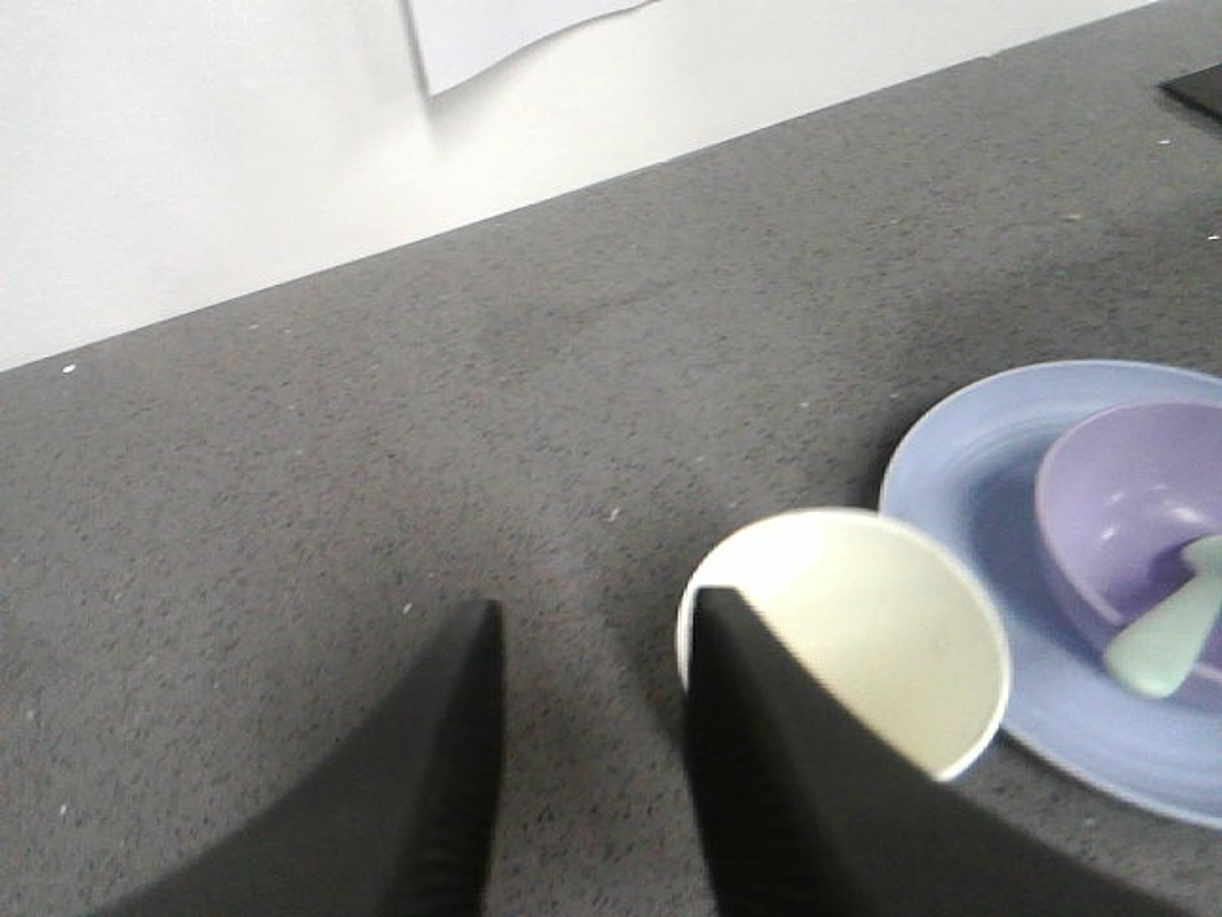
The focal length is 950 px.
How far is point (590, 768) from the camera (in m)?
0.365
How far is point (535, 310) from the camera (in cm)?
55.3
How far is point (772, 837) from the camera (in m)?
0.079
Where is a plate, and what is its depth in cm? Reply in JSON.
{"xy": [961, 472], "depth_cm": 42.0}
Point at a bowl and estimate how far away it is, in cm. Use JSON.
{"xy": [881, 612], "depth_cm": 30.2}
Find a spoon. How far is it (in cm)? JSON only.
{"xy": [1152, 654], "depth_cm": 29.0}
